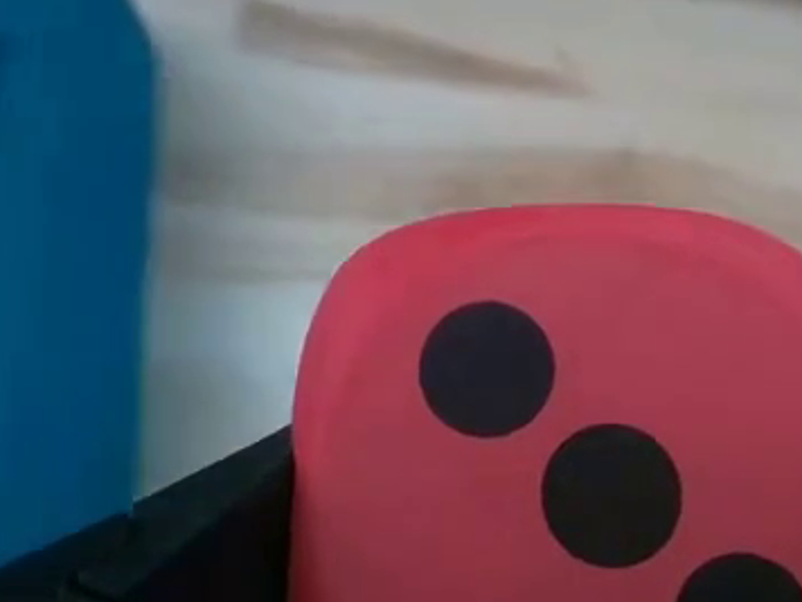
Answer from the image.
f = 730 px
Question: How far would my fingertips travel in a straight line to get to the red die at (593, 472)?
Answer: 0.023 metres

